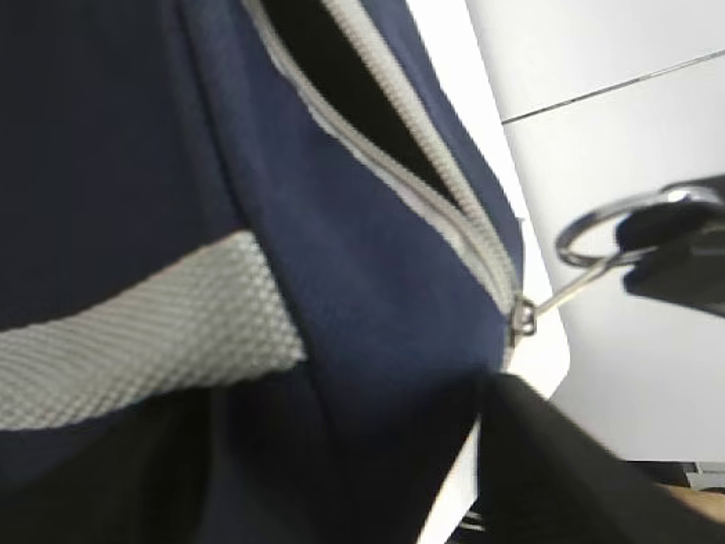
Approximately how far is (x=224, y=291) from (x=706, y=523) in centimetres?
6.7

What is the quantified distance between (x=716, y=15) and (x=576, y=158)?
17.9 cm

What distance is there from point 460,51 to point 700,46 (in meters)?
0.227

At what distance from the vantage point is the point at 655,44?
2.242ft

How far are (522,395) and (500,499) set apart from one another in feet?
0.059

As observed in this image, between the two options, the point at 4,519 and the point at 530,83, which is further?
the point at 530,83

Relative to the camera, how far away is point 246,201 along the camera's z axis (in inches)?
3.92

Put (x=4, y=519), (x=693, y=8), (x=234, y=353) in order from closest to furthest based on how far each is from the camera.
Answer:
(x=4, y=519)
(x=234, y=353)
(x=693, y=8)

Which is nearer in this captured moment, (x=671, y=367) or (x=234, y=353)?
(x=234, y=353)

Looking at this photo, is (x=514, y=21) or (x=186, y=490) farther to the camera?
(x=514, y=21)

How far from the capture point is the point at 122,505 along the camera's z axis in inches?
3.01

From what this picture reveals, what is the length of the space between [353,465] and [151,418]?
32 millimetres

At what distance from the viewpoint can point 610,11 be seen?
697 mm

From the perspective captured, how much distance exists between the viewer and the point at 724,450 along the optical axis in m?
0.763

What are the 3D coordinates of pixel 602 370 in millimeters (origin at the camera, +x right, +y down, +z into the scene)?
(273, 112, 793)

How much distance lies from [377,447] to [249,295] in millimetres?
32

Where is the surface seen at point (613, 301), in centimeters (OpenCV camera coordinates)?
(27.6, 3.2, 76.4)

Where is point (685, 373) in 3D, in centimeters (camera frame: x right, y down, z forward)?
(34.7, 10.8, 75.4)

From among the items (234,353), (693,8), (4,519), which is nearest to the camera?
(4,519)

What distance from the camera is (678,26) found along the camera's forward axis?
2.201 ft

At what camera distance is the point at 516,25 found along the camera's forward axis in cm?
73.9

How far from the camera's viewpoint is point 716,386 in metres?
0.745

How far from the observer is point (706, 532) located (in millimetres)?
75
